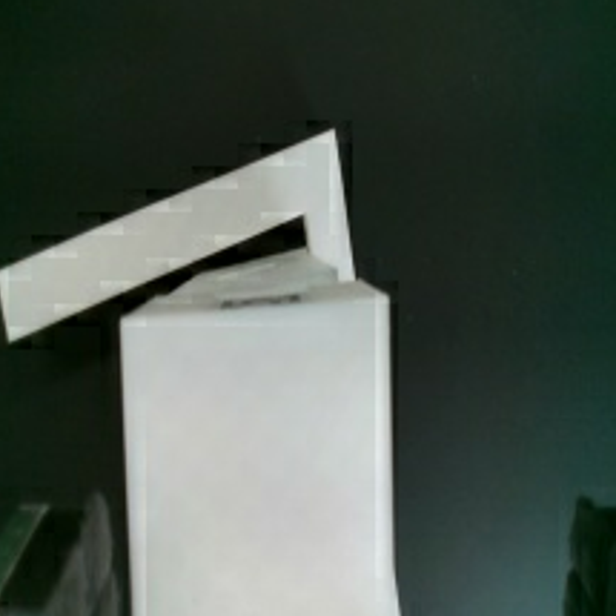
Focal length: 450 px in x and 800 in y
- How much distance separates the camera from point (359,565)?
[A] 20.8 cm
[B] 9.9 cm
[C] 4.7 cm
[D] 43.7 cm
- B
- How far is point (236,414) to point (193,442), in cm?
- 0.9 cm
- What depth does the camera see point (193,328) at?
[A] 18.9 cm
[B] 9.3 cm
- B
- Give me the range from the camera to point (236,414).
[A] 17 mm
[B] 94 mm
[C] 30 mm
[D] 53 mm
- B
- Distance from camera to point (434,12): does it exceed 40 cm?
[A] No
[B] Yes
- A
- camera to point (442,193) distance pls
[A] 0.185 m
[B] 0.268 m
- B
